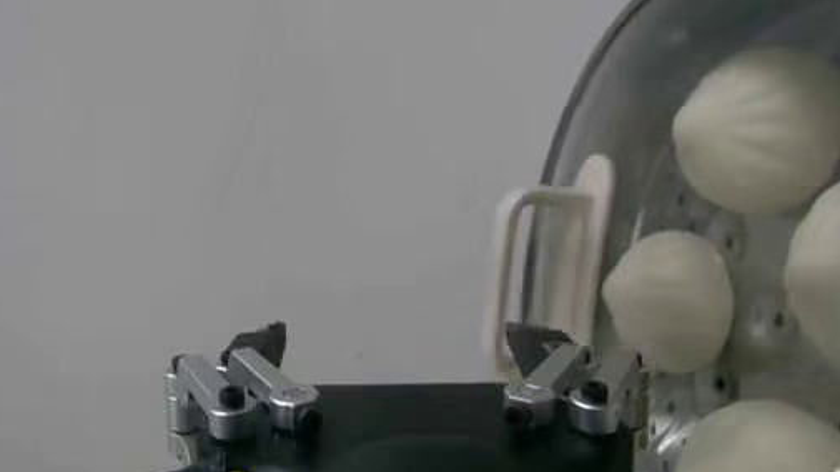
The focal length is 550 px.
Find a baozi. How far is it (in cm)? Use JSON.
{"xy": [764, 117], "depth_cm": 22.9}
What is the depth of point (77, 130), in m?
0.545
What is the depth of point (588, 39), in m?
0.553
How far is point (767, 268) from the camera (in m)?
0.262
